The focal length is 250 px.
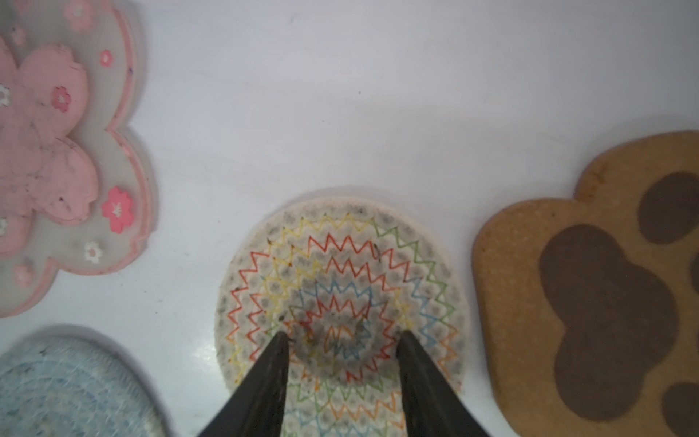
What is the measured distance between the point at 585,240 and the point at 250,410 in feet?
0.39

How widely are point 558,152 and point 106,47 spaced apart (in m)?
0.19

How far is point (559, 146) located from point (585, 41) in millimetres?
37

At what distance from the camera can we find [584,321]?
89mm

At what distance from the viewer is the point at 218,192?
4.16 inches

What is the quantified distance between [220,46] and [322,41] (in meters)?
0.04

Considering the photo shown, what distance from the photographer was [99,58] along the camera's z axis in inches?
4.23

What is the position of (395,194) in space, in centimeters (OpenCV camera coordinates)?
(2.2, -0.4, 9.8)

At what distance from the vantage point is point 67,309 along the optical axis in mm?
116

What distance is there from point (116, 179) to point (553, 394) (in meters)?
0.20

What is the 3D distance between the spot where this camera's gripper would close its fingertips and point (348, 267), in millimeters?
28

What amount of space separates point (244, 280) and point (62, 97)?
0.11 metres

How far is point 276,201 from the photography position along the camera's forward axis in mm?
103

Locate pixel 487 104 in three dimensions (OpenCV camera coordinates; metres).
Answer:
(0.057, -0.037, 0.094)

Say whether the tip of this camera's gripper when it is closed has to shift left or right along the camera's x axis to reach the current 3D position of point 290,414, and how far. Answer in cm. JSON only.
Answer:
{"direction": "left", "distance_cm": 2.0}

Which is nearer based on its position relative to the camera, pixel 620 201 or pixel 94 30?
pixel 620 201

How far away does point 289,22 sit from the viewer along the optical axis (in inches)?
3.95

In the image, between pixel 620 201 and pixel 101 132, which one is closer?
pixel 620 201

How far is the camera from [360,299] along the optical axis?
97 millimetres

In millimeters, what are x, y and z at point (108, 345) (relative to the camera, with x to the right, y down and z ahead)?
(-109, 61, 115)

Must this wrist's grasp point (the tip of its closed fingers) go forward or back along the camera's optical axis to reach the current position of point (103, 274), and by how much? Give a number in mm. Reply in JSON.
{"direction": "forward", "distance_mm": 18}

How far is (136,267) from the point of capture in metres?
0.11

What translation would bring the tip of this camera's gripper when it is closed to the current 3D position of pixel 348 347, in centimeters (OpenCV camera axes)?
(0.4, 0.3, 0.5)

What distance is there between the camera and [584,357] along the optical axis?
90 mm
